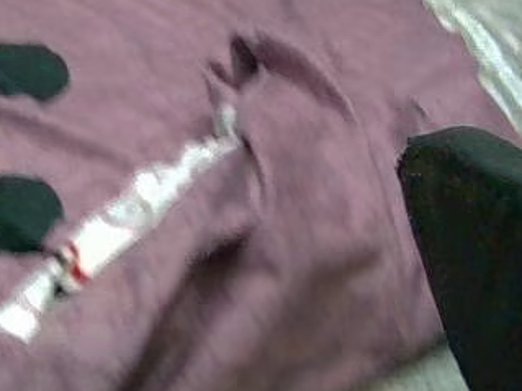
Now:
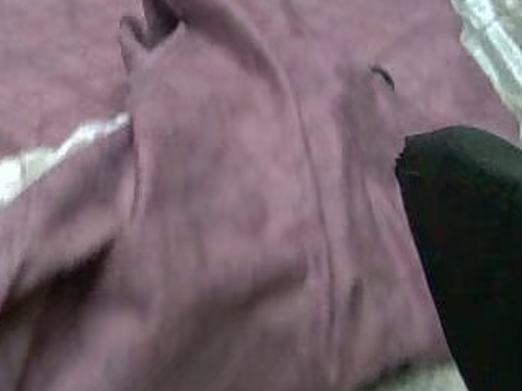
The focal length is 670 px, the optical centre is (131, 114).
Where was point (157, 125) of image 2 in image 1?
[267, 144]
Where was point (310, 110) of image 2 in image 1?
[372, 134]
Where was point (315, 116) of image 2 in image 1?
[376, 139]
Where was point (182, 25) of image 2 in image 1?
[263, 68]
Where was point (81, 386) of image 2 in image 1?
[235, 328]
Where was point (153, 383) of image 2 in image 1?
[282, 329]
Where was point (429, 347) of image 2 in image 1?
hidden
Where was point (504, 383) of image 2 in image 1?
on the gripper
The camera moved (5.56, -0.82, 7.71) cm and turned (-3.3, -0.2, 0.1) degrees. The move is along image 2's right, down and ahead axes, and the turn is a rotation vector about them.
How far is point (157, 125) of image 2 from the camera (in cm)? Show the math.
In image 1: (267, 144)
Lens distortion: small
Corrected for the turn = (267, 144) rotated by (3.3, 0.2, -0.1) degrees = (269, 105)
Disparity in x = 269 - 157 = 112 px
Pixels from centre = 269 - 131 = 138 px
Depth = (focal length · move right - pixels from centre · move ahead) / disparity = (670 · 5.56 - 138 · 7.71) / 112 = (3725.2 - 1063.98) / 112 = 2661.22 / 112 = 23.8 cm
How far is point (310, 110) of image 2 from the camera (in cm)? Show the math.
In image 1: (372, 134)
Lens distortion: small
Corrected for the turn = (372, 134) rotated by (3.3, 0.2, -0.1) degrees = (375, 95)
Disparity in x = 375 - 310 = 65 px
Pixels from centre = 375 - 131 = 244 px
Depth = (focal length · move right - pixels from centre · move ahead) / disparity = (670 · 5.56 - 244 · 7.71) / 65 = (3725.2 - 1881.24) / 65 = 1843.96 / 65 = 28.4 cm
